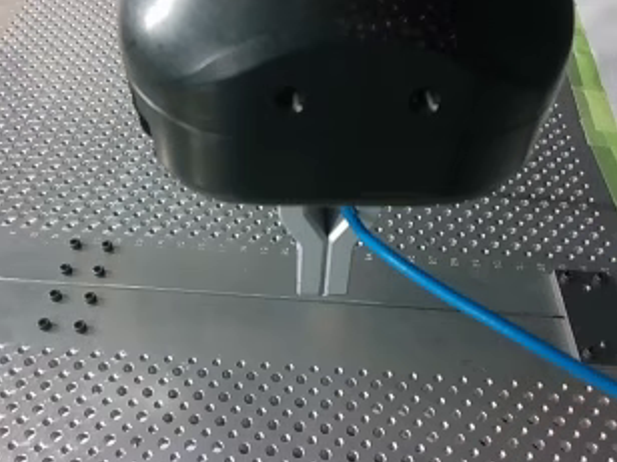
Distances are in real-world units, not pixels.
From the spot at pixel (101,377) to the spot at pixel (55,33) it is 535 mm.
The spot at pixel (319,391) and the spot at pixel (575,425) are 198 mm apart.
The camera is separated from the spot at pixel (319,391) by 480 mm.
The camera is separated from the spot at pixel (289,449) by 447 mm.
